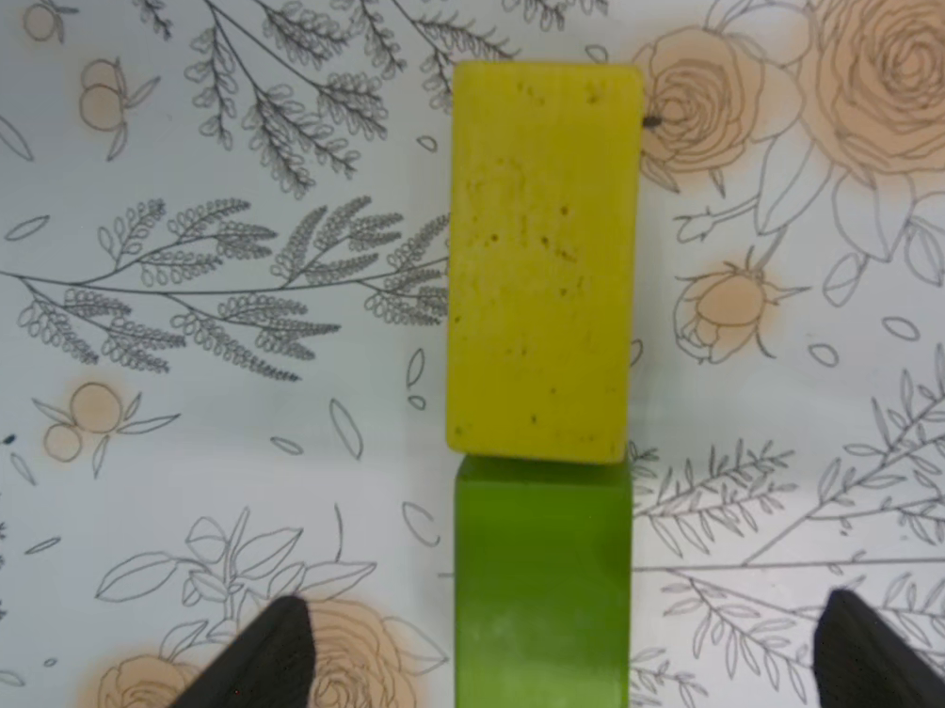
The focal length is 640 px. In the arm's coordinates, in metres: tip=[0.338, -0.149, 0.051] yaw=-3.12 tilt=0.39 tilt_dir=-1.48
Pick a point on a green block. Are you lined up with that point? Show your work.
Green block: at (541, 516)
Spot straight below the gripper: (556, 585)
Gap right in the picture ≈ -0.003 m
Gap up in the picture ≈ 0.011 m
Picture right, in the arm's axes = (cos(yaw), sin(yaw)) = (cos(-3.12), sin(-3.12)) = (-1.000, -0.022)
Picture up, in the arm's axes = (-sin(yaw), cos(yaw)) = (0.022, -1.000)
Move = gap right * picture right + gap up * picture up = -0.003 * (-1.000, -0.022) + 0.011 * (0.022, -1.000) = (0.003, -0.011) m
New position = tip + move = (0.338, -0.149) + (0.003, -0.011) = (0.341, -0.160) m
Length of the move = sqrt(0.003^2 + (-0.011)^2) = 0.011 m
Lined up (within 0.02 m)? 0.011 < 0.02, so yes
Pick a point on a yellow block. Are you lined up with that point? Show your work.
Yellow block: at (541, 120)
Spot straight below the gripper: (556, 585)
Gap right in the picture ≈ -0.001 m
Gap up in the picture ≈ 0.071 m
Picture right, in the arm's axes = (cos(yaw), sin(yaw)) = (cos(-3.12), sin(-3.12)) = (-1.000, -0.022)
Picture up, in the arm's axes = (-sin(yaw), cos(yaw)) = (0.022, -1.000)
Move = gap right * picture right + gap up * picture up = -0.001 * (-1.000, -0.022) + 0.071 * (0.022, -1.000) = (0.003, -0.071) m
New position = tip + move = (0.338, -0.149) + (0.003, -0.071) = (0.341, -0.220) m
Length of the move = sqrt(0.003^2 + (-0.071)^2) = 0.071 m
Lined up (within 0.02 m)? 0.071 >= 0.02, so no
